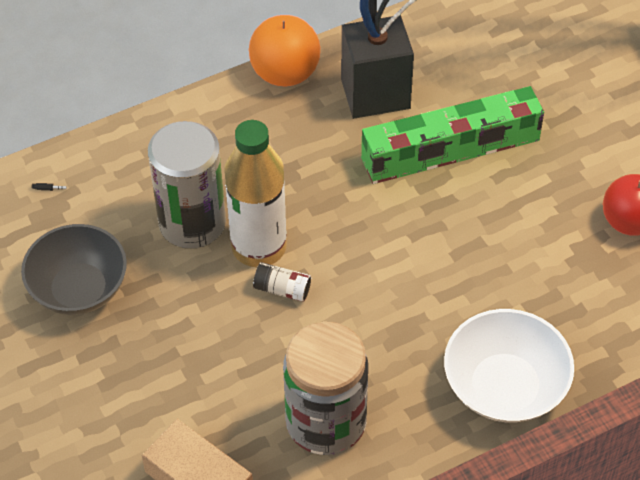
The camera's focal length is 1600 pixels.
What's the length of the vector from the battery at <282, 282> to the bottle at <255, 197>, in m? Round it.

It comes to 0.1 metres.

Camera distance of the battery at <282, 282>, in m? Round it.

1.5 metres.

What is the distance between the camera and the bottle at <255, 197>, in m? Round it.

Its depth is about 1.5 metres.

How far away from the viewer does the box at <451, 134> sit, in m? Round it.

Maybe 1.6 metres.

